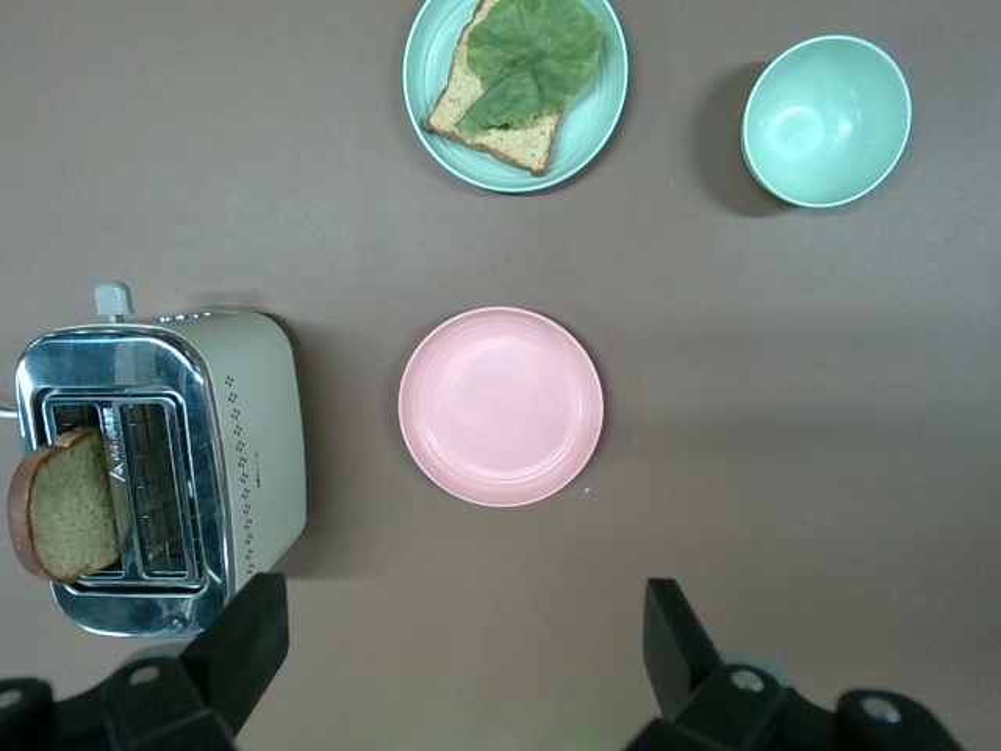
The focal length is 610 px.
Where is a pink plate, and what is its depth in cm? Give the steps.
Location: (502, 407)
Edges: (429, 335), (572, 478)
Span in the image = sqrt((572 - 429)^2 + (478 - 335)^2) = 202 px
Physical span ≈ 20.0 cm
Depth = focal length * physical span / span in the image = 610 * 20.0 / 202 = 60.4 cm
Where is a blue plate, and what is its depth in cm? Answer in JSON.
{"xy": [588, 124], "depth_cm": 54.4}
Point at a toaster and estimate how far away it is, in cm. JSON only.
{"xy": [190, 395], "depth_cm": 43.9}
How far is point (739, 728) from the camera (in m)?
0.092
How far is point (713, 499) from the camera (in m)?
0.615
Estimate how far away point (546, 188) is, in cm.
57.0
